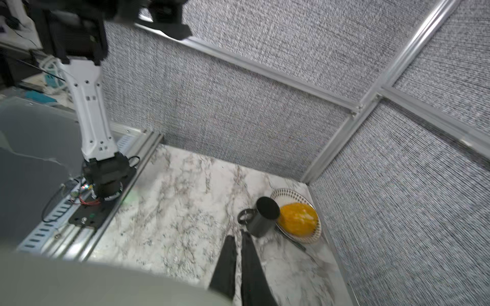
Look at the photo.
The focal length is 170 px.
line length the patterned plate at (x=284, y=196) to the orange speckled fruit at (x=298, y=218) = 118 mm
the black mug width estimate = 79 mm
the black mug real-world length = 119 mm
